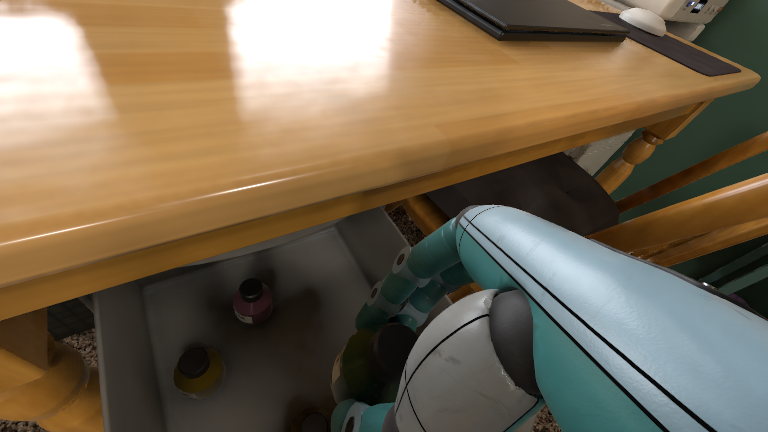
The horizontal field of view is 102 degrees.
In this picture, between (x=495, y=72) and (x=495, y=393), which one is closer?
(x=495, y=393)

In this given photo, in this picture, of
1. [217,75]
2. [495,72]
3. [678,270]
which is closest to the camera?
[217,75]

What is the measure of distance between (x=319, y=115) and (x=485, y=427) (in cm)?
16.9

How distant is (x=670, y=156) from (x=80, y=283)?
150.0 cm

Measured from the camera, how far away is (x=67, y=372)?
0.240 metres

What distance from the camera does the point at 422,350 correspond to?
9.4 cm

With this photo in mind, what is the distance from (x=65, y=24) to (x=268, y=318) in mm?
343

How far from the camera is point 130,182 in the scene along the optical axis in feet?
0.415

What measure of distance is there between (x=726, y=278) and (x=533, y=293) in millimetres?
1493

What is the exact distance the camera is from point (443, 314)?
9.6cm

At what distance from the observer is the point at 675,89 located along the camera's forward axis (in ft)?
1.343

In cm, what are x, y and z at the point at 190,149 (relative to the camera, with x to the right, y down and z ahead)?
(-8.9, -3.1, 14.6)

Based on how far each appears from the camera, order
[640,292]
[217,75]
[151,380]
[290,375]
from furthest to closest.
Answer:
[290,375], [151,380], [217,75], [640,292]

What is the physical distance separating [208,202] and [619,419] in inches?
5.74

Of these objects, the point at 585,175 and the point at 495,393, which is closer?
the point at 495,393

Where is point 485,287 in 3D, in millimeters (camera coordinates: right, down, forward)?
(34, 24, 106)

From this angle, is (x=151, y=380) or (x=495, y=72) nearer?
(x=495, y=72)

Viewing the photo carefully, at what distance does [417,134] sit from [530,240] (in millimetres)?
122

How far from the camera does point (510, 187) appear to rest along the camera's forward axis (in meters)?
0.572

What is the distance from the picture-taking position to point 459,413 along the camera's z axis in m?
0.083

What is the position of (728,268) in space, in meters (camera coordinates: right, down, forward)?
(1.113, 0.170, 1.019)

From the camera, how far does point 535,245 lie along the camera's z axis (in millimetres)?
90

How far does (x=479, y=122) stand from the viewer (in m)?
0.227
